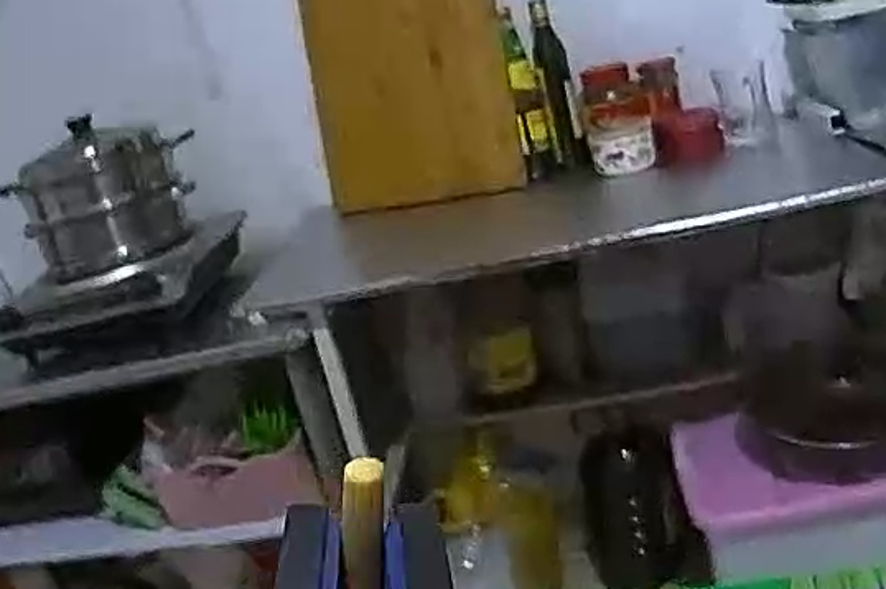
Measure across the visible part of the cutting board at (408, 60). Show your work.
Physical size ~ 30.9 cm
Opposite edges: (312, 78), (500, 45)
Size in the image = sqrt((500 - 312)**2 + (78 - 45)**2) = 191 px
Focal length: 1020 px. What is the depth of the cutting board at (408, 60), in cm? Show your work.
Distance = focal length * physical size / size in the image = 1020 * 30.9 / 191 = 165.0 cm
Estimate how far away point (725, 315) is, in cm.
149.0
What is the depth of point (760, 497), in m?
1.240
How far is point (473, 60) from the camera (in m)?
1.515
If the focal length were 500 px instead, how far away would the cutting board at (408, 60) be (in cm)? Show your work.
Distance = focal length * physical size / size in the image = 500 * 30.9 / 191 = 80.9 cm
